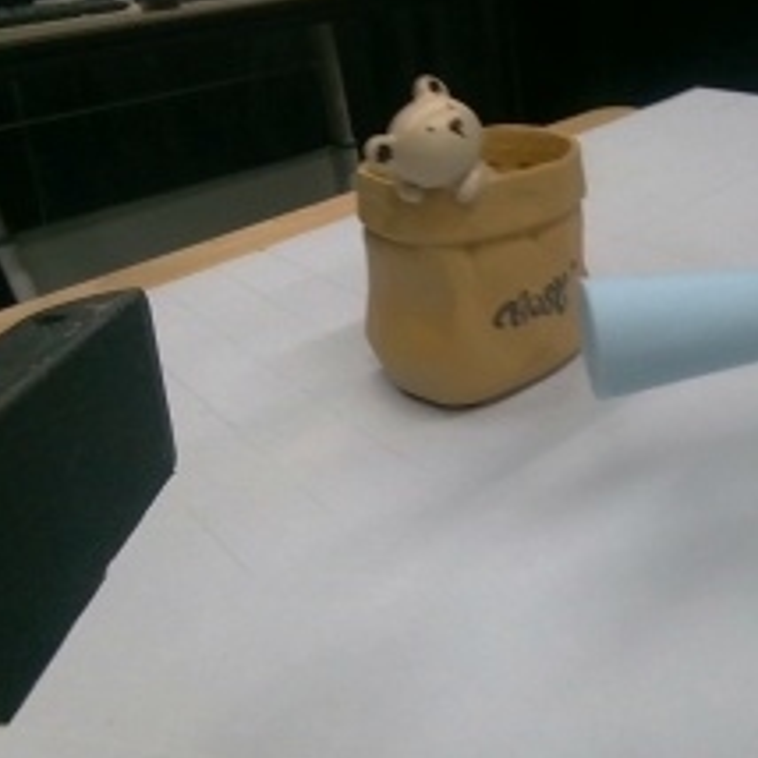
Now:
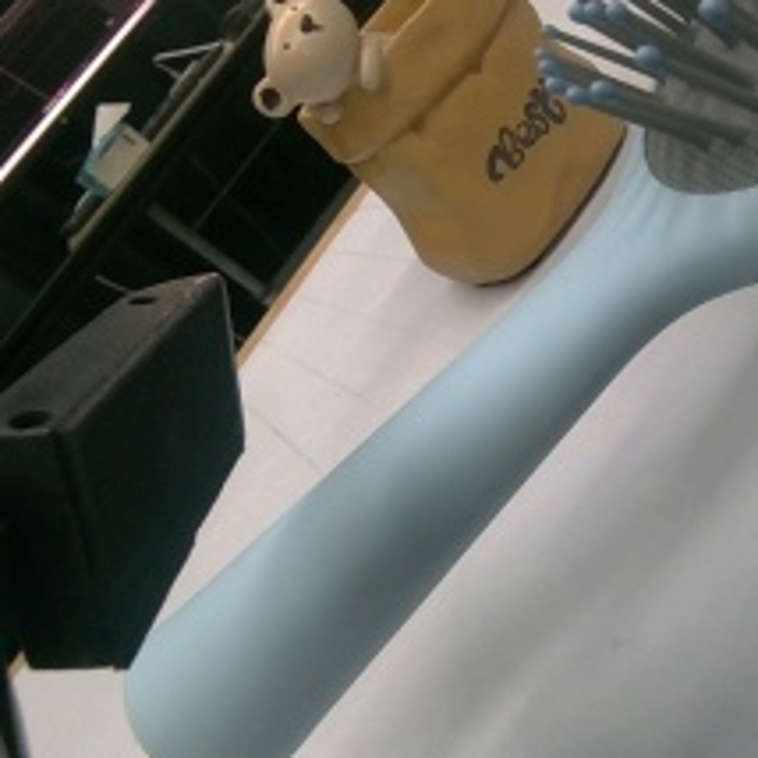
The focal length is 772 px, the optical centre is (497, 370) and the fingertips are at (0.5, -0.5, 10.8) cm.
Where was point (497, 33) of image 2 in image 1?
[558, 223]
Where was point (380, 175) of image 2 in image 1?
[409, 262]
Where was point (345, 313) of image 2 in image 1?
[227, 340]
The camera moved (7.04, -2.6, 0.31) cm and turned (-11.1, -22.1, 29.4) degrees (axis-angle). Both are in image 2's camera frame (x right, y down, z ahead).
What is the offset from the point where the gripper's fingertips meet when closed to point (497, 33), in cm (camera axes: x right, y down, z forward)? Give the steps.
Match in image 1: (558, 223)
Lens distortion: small
Corrected for the turn = (558, 223) rotated by (11.1, 22.1, -29.4) degrees = (744, -53)
Disparity in x = 744 - 497 = 247 px
Pixels from centre = 744 - 497 = 247 px
Depth = (focal length * move right - pixels from centre * move ahead) / disparity = (772 * 7.04 - 247 * 0.31) / 247 = (5434.88 - 76.57) / 247 = 5358.31 / 247 = 21.7 cm
Right of the camera = (x - centre x) * depth / focal length = (497 - 497) * 21.7 / 772 = 0.0 cm
Down from the camera = (y - centre y) * depth / focal length = (33 - 370) * 21.7 / 772 = -9.5 cm
Offset = (right, down, depth) - fingertips = (0.0, -9.5, 21.7) - (0.5, -0.5, 10.8) = (-0.5, -9.0, 10.9) cm
Would closing now pinch that exact spot? no
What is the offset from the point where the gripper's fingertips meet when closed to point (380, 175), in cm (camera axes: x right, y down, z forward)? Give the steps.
Match in image 1: (409, 262)
Lens distortion: small
Corrected for the turn = (409, 262) rotated by (11.1, 22.1, -29.4) degrees = (617, 89)
Disparity in x = 617 - 380 = 237 px
Pixels from centre = 617 - 497 = 120 px
Depth = (focal length * move right - pixels from centre * move ahead) / disparity = (772 * 7.04 - 120 * 0.31) / 237 = (5434.88 - 37.2) / 237 = 5397.68 / 237 = 22.8 cm
Right of the camera = (x - centre x) * depth / focal length = (380 - 497) * 22.8 / 772 = -3.5 cm
Down from the camera = (y - centre y) * depth / focal length = (175 - 370) * 22.8 / 772 = -5.8 cm
Offset = (right, down, depth) - fingertips = (-3.5, -5.8, 22.8) - (0.5, -0.5, 10.8) = (-4.0, -5.3, 12.0) cm
Would closing now pinch that exact spot? no
